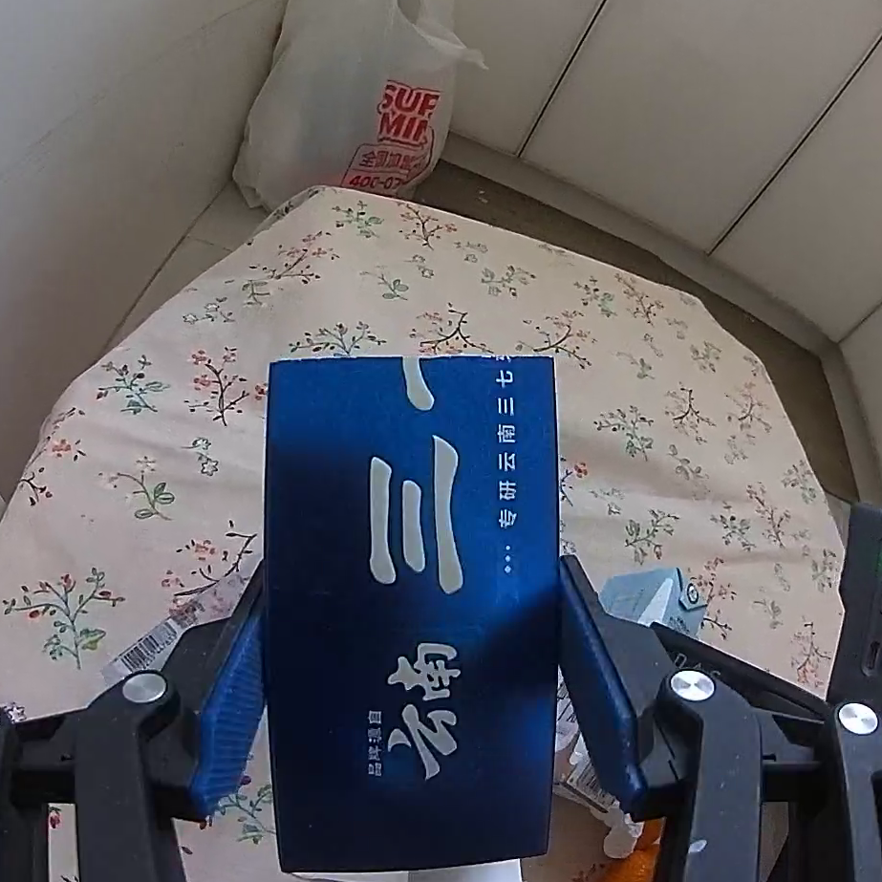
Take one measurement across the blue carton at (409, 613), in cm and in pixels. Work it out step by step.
Real size ≈ 5.6 cm
Edge pixels: (264, 615), (557, 612)
Size in the image = √((557 - 264)² + (615 - 612)²) = 293 px
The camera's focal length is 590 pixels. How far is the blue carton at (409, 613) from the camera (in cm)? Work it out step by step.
Depth = focal length · real size / size in the image = 590 · 5.6 / 293 = 11.3 cm
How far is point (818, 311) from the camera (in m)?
1.003
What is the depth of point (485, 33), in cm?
73.7
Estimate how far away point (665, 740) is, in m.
0.069
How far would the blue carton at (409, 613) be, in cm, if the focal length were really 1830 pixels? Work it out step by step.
Depth = focal length · real size / size in the image = 1830 · 5.6 / 293 = 35.0 cm
